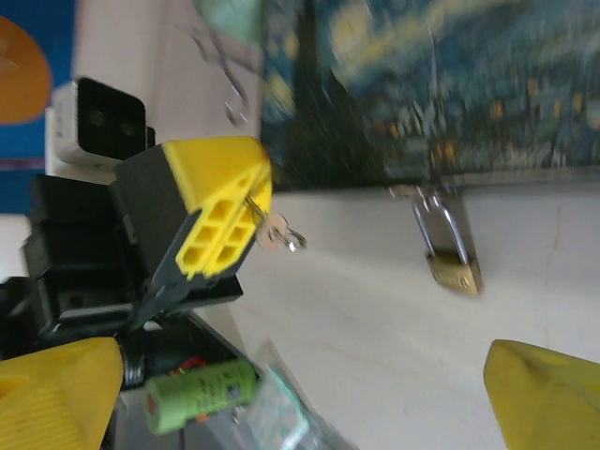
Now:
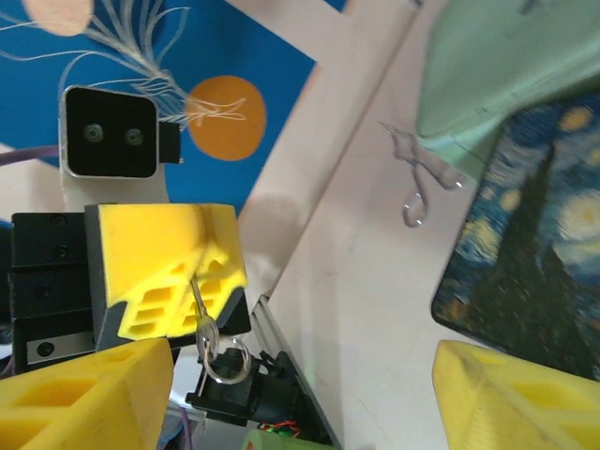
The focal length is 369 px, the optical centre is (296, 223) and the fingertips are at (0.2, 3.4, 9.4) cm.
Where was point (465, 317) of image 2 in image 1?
[283, 173]
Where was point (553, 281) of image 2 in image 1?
[339, 104]
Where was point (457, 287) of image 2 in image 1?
[271, 151]
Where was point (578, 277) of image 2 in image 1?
[357, 92]
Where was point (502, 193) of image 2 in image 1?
[283, 40]
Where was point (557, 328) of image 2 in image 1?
[351, 145]
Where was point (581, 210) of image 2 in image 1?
[343, 23]
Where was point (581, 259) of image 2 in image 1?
[354, 72]
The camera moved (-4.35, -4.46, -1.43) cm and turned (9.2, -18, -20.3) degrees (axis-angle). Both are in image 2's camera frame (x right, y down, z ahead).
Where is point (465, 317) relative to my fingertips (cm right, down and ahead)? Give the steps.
Same point in image 1: (283, 173)
Lens distortion: small
Corrected for the turn = (283, 173) rotated by (-9.2, 18, 20.3) degrees = (408, 251)
Parallax in y = 251 − 317 = -66 px
Pixels from centre = 251 − 223 = 28 px
Depth = (focal length × move down − pixels from centre × move ahead) ÷ parallax = (369 × (-4.46) − 28 × (-1.43)) ÷ (-66) = (-1645.74 − (-40.04)) ÷ (-66) = -1605.7 ÷ (-66) = 24.3 cm
Right of the camera ≈ 11.3 cm
Down from the camera ≈ 6.3 cm
Offset = (right, down, depth) − fingertips = (11.3, 6.3, 24.3) − (0.2, 3.4, 9.4) = (11.1, 2.9, 14.9) cm
Is that point where the fingertips would close? no
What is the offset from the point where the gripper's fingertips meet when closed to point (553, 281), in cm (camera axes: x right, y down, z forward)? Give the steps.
Same point in image 1: (339, 104)
Lens distortion: small
Corrected for the turn = (339, 104) rotated by (-9.2, 18, 20.3) degrees = (492, 202)
Parallax in y = 202 − 281 = -79 px
Pixels from centre = 202 − 223 = -21 px
Depth = (focal length × move down − pixels from centre × move ahead) ÷ parallax = (369 × (-4.46) − (-21) × (-1.43)) ÷ (-79) = (-1645.74 − 30.03) ÷ (-79) = -1675.77 ÷ (-79) = 21.2 cm
Right of the camera ≈ 14.9 cm
Down from the camera ≈ 3.4 cm
Offset = (right, down, depth) − fingertips = (14.9, 3.4, 21.2) − (0.2, 3.4, 9.4) = (14.7, 0.0, 11.8) cm
Is that point where the fingertips would close? no
